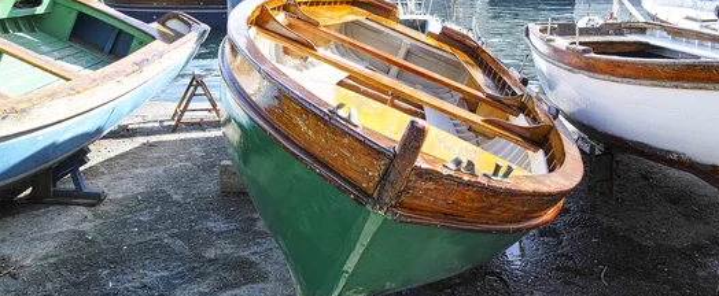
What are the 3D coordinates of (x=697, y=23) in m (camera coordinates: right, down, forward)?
(6.35, -2.33, 13.26)

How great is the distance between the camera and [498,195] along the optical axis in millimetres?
3356

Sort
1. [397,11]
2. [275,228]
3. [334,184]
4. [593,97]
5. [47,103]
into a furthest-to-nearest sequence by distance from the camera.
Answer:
[397,11], [593,97], [47,103], [275,228], [334,184]

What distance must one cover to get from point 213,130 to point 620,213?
4.52m

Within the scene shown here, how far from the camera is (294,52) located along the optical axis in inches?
235

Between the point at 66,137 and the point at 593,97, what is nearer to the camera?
the point at 66,137

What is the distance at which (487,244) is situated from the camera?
3.79 metres

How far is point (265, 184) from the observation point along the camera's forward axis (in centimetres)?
407

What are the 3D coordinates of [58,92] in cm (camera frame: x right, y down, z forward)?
(-226, -42, 519)

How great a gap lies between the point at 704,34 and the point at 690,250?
2947 mm

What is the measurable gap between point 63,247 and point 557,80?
494 centimetres

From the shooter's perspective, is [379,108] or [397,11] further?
[397,11]

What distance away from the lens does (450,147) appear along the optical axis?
431 centimetres

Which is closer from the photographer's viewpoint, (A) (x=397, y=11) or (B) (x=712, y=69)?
(B) (x=712, y=69)

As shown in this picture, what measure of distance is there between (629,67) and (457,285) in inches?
96.0

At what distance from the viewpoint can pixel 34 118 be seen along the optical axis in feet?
16.1

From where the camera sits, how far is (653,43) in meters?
7.75

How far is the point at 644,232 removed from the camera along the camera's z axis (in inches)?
229

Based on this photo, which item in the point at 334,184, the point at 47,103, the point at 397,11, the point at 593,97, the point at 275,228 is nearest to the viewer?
the point at 334,184

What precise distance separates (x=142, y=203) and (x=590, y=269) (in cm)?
366

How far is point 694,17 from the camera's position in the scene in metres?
14.7

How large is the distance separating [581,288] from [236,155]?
2531 mm

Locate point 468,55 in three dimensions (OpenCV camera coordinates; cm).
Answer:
(106, -90, 680)
